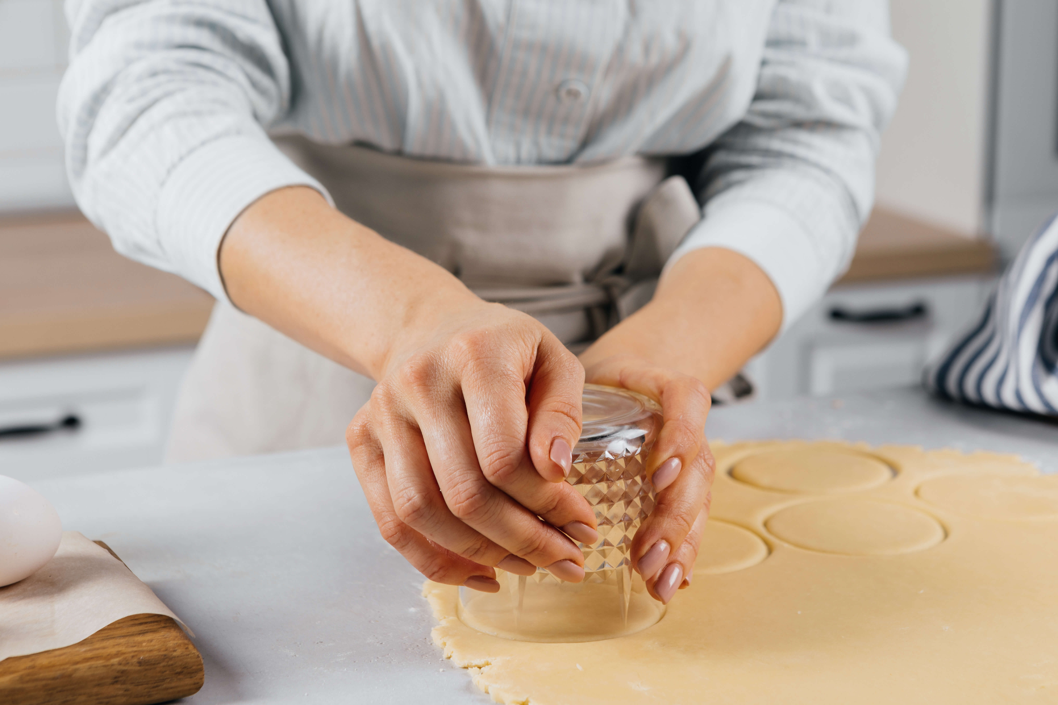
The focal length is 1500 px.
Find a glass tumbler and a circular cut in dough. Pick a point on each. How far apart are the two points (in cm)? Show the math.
Glass tumbler: pixel (604, 558), depth ≈ 54.5 cm
Circular cut in dough: pixel (856, 526), depth ≈ 63.6 cm
Difference in the image plane ≈ 11.1 cm
Depth difference = 63.6 − 54.5 = 9.1 cm
Total distance = √(difference in the image plane² + depth difference²) = √(11.1² + 9.1²) = 14.4 cm
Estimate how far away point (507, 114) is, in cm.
75.8
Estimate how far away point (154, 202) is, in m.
0.673
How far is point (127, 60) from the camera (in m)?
0.675
